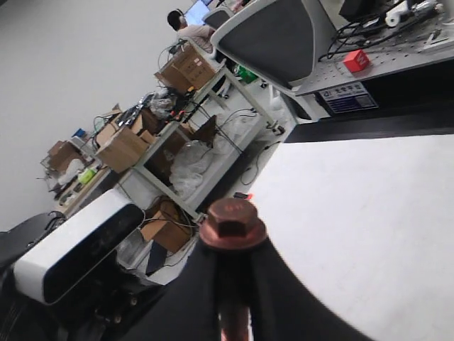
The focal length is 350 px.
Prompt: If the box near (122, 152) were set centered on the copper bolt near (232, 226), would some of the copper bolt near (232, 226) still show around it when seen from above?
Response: no

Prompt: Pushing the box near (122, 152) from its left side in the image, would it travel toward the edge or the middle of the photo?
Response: the middle

